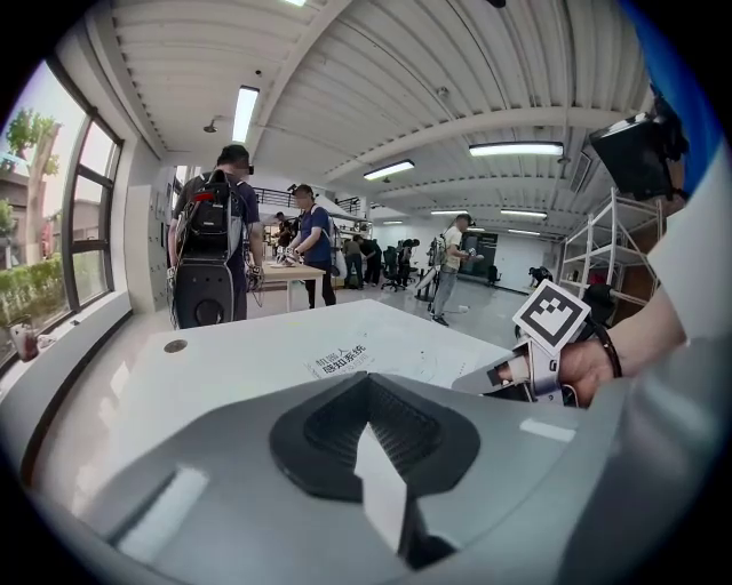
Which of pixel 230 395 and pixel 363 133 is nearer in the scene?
pixel 230 395

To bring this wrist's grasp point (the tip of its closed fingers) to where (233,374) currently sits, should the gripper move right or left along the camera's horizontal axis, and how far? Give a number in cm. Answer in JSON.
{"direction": "left", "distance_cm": 24.1}

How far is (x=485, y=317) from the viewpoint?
295.1 cm

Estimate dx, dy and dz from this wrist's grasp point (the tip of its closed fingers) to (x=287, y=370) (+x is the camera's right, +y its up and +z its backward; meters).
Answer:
(-0.148, -0.095, -0.176)

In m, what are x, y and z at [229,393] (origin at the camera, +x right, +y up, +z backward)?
(-0.211, -0.163, -0.206)

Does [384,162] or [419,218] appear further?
[419,218]

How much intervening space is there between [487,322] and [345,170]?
167.67 inches

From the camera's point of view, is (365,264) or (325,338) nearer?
(325,338)

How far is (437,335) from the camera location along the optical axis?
1.600 feet

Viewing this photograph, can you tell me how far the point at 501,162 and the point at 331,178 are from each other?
3.733 m

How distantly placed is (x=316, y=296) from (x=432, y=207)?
4.990 m

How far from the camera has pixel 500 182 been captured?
2736 millimetres

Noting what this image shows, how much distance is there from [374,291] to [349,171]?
2859 mm

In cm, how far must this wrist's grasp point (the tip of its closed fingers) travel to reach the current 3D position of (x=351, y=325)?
40.4

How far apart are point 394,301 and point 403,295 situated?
0.626 m

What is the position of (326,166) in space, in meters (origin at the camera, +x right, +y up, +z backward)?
(-0.875, 2.943, -3.516)

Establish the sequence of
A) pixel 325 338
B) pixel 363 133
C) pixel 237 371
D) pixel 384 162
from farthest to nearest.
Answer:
pixel 384 162
pixel 363 133
pixel 325 338
pixel 237 371

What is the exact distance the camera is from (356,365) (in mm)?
325

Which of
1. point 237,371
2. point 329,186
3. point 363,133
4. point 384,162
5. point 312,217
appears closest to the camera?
point 237,371

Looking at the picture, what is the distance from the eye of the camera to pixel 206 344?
302 millimetres

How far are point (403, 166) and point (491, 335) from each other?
10.123ft

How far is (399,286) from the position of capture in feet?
15.127

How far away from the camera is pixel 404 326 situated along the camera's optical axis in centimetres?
53.5

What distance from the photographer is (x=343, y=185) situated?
14.578ft

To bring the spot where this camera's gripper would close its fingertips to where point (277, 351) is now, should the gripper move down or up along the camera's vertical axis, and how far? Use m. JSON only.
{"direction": "down", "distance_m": 0.079}

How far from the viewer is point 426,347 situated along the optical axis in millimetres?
414

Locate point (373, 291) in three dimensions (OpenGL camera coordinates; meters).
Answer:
(0.231, -0.038, -4.038)
